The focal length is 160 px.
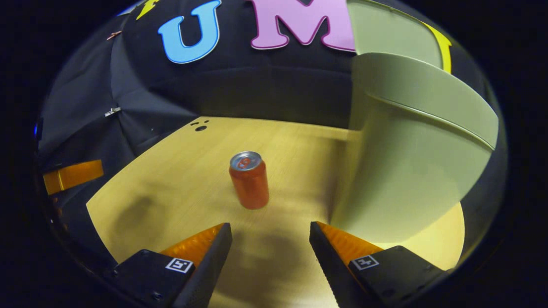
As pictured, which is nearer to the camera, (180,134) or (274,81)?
(274,81)

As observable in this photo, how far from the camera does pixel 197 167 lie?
423 mm

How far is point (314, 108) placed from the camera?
527 millimetres

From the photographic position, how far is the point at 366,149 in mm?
135

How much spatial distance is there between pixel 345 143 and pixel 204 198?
44.9 centimetres

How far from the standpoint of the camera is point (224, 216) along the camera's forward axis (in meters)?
0.281

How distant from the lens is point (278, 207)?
29.7 centimetres

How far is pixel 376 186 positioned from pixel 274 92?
48.6cm

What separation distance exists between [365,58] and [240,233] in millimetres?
332

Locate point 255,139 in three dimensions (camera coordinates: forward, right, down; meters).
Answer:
(0.537, -0.062, -0.057)

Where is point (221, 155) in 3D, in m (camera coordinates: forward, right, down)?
(0.469, -0.160, 0.004)

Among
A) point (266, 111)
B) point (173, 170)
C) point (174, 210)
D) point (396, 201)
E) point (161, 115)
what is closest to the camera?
point (396, 201)

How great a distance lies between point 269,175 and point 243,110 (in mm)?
391

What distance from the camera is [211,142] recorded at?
542 millimetres

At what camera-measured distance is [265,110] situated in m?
0.607

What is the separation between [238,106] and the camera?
0.631 meters

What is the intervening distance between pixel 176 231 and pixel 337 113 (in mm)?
599

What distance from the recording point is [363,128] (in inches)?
5.46

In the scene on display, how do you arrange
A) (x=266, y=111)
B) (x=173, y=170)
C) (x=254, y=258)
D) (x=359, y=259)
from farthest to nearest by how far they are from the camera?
(x=266, y=111) → (x=173, y=170) → (x=254, y=258) → (x=359, y=259)

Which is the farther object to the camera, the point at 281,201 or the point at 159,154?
the point at 159,154

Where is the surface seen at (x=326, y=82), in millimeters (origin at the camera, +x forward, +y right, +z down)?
(424, 162, -248)

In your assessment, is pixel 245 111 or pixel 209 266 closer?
pixel 209 266

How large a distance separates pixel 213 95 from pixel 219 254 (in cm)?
67.2
